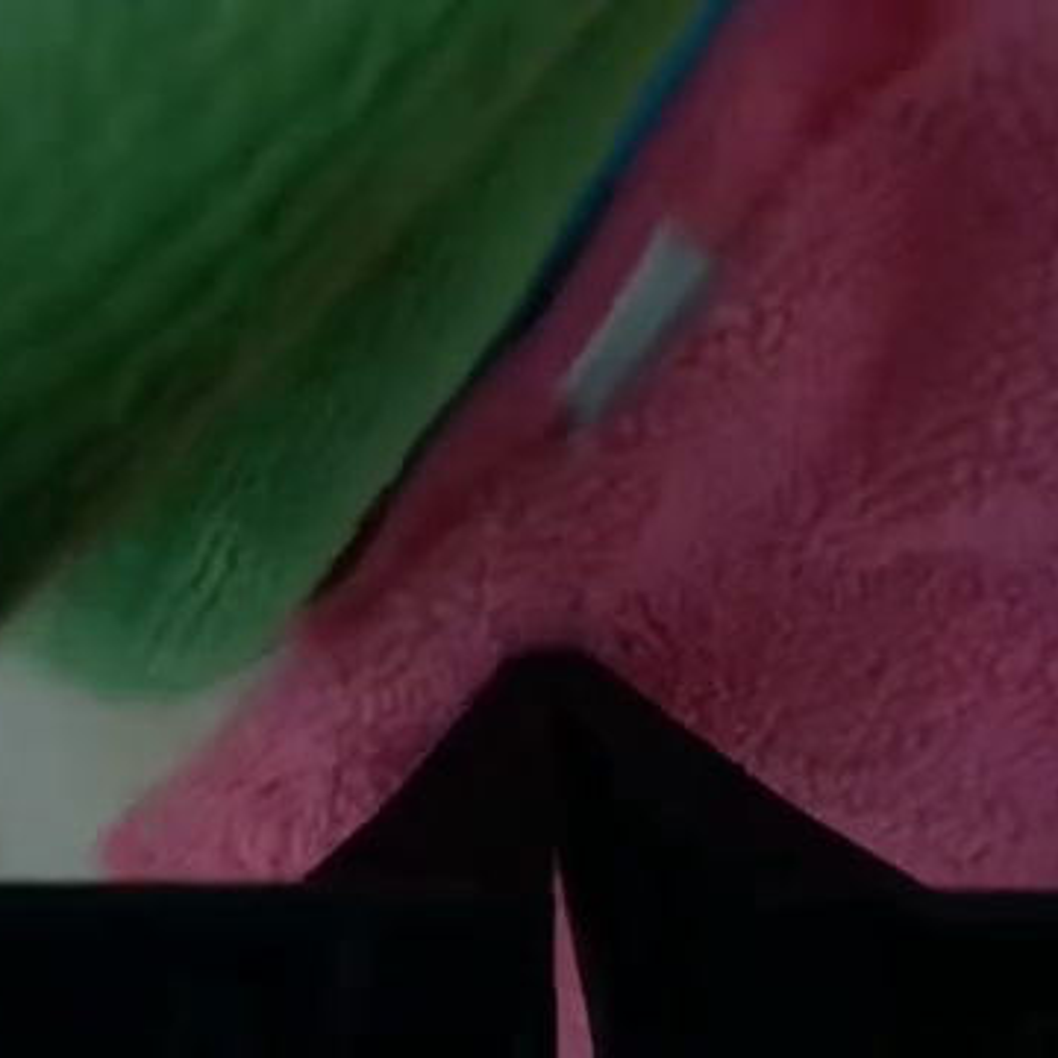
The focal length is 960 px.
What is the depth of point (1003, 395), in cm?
10.4
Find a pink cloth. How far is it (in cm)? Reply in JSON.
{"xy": [974, 533], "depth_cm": 10.8}
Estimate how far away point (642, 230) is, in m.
0.10
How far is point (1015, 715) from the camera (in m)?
0.12
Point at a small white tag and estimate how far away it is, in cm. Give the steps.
Pixel: (659, 295)
Opposite edges: (577, 424), (691, 242)
Span in pixels = √((691 - 577)² + (424 - 242)²) = 215 px
Real span ≈ 2.3 cm
Distance from the camera = focal length · real span / span in pixels = 960 · 2.3 / 215 = 10.3 cm
